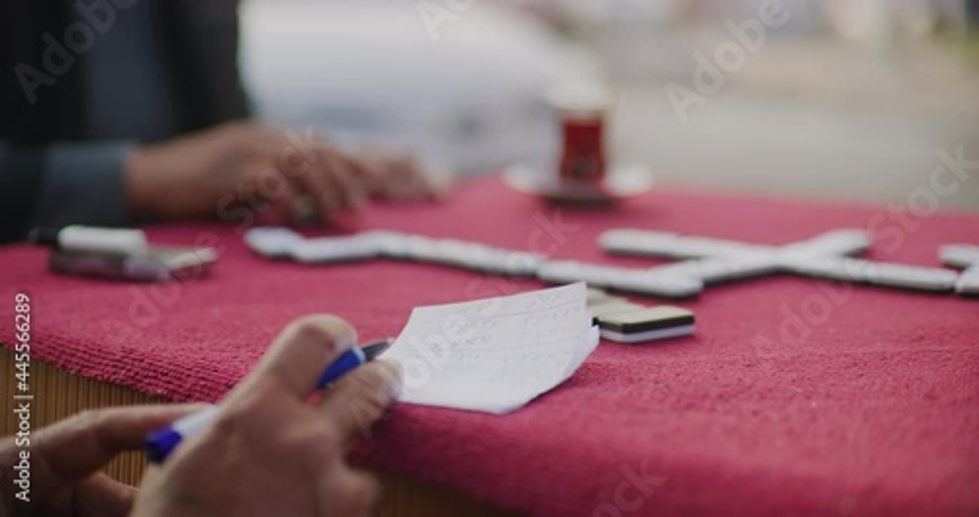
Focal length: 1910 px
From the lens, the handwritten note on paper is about 95 cm away.
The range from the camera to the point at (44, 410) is 105 cm.
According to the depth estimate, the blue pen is 85 cm from the camera.
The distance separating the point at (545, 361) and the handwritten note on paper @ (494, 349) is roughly 3 cm.
